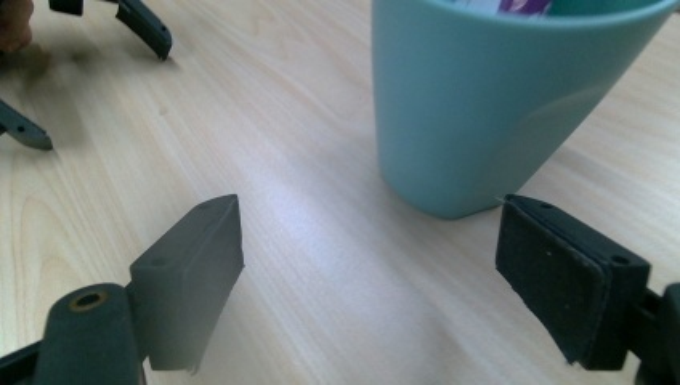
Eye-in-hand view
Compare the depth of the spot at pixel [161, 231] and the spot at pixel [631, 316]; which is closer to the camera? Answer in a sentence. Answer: Between the spot at pixel [161, 231] and the spot at pixel [631, 316], the one that comes first in depth is the spot at pixel [631, 316].
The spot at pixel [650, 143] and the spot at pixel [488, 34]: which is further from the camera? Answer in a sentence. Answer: In terms of distance to the camera, between the spot at pixel [650, 143] and the spot at pixel [488, 34] the larger belongs to the spot at pixel [650, 143].
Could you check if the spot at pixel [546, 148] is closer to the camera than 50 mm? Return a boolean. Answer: False
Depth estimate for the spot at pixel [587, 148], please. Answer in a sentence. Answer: The distance from the camera to the spot at pixel [587, 148] is 187 mm.
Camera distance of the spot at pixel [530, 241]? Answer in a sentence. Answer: The distance between the camera and the spot at pixel [530, 241] comes out to 81 mm.
